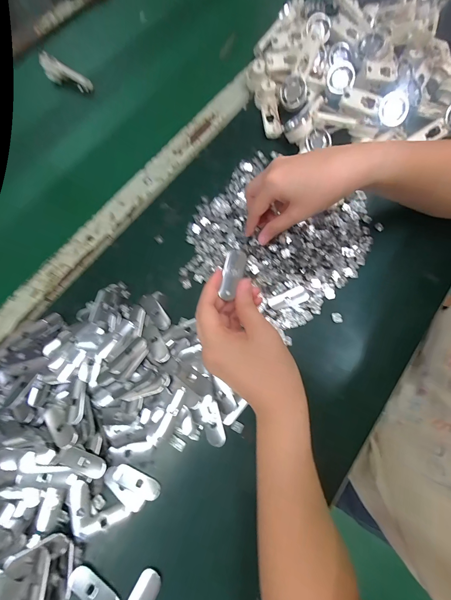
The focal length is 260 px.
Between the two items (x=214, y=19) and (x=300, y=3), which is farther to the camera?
(x=214, y=19)

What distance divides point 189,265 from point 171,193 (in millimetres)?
122

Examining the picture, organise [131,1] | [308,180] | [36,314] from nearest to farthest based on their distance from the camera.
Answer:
1. [308,180]
2. [36,314]
3. [131,1]

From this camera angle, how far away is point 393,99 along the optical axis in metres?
0.365

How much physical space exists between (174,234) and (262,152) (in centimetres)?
18.9

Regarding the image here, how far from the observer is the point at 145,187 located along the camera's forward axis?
15.18 inches

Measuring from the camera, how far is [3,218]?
0.448 metres

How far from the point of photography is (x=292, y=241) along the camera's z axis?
344mm

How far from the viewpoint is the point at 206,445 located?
0.283 metres

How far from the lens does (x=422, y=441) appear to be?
21.5cm

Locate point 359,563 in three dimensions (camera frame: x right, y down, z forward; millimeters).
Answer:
(194, 382, 374)

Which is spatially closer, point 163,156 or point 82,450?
point 82,450

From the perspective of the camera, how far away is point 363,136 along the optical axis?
14.64 inches

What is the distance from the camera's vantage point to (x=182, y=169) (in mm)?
398

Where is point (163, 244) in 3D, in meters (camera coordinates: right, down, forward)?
(-0.087, -0.077, 0.361)

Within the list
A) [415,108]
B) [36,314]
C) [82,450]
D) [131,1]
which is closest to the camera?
[82,450]

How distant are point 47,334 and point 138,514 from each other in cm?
22.9

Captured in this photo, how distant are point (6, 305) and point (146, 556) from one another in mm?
333

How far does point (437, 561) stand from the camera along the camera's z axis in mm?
180

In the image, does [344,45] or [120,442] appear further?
[344,45]

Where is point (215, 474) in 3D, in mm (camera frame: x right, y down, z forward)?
(-11, 188, 280)

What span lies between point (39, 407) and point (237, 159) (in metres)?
0.420

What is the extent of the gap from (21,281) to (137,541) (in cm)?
44.9
